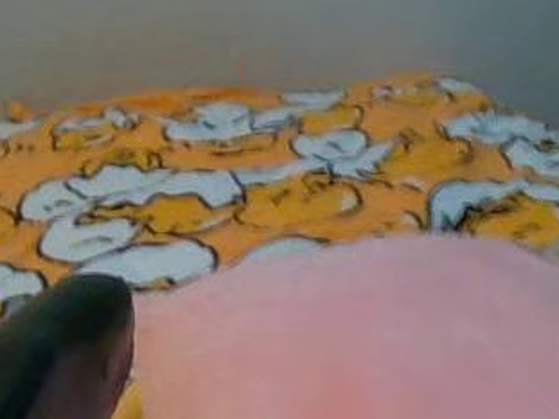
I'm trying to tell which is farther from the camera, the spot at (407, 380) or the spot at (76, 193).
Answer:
The spot at (76, 193).
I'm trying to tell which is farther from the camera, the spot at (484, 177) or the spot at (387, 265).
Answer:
The spot at (484, 177).
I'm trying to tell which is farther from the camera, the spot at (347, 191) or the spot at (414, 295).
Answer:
The spot at (347, 191).
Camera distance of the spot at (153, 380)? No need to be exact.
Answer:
Approximately 33cm.
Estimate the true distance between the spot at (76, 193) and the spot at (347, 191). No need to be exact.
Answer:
Approximately 32cm.
